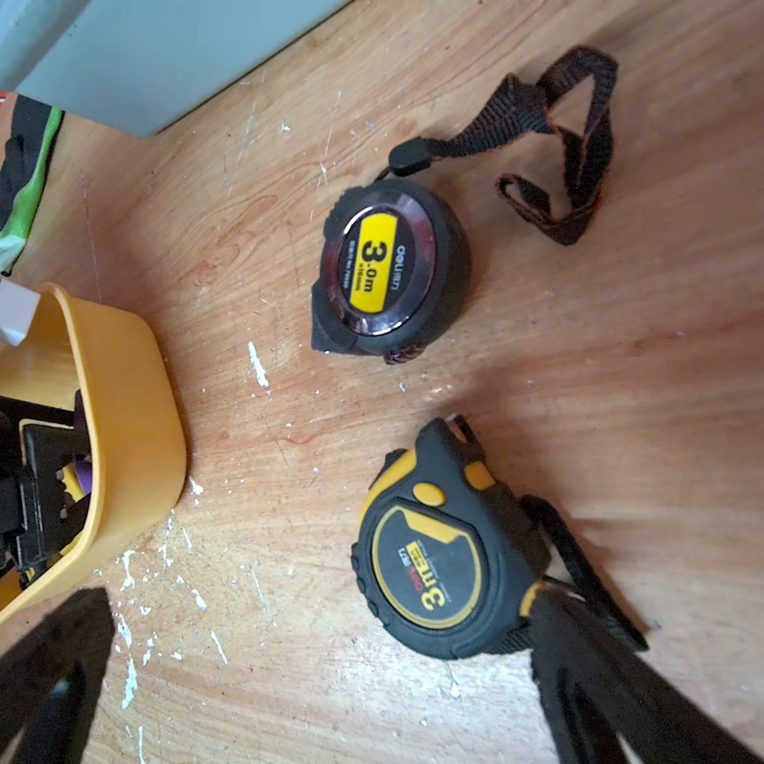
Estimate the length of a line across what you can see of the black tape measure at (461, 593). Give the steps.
True span ≈ 6.8 cm
Edges: (400, 641), (560, 517)
Apparent span = √((560 - 400)² + (641 - 517)²) = 202 px
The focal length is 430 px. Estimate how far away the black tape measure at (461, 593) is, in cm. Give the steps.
Depth = focal length · true span / apparent span = 430 · 6.8 / 202 = 14.5 cm
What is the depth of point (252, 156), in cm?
25.6
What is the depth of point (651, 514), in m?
0.136
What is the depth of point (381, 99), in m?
0.204
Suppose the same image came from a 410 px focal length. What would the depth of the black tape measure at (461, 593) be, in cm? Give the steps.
Depth = focal length · true span / apparent span = 410 · 6.8 / 202 = 13.8 cm
